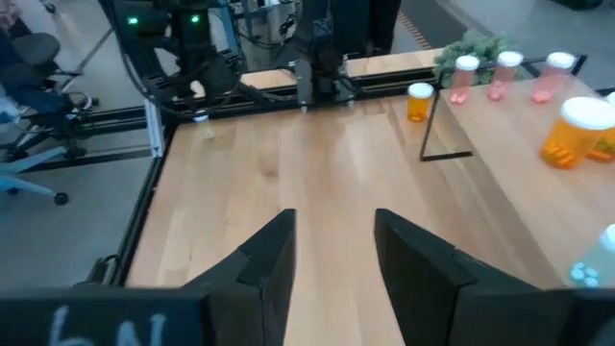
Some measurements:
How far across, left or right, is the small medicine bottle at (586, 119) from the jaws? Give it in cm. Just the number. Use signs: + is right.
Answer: 26.2
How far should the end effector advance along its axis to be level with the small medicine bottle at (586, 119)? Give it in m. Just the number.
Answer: 0.202
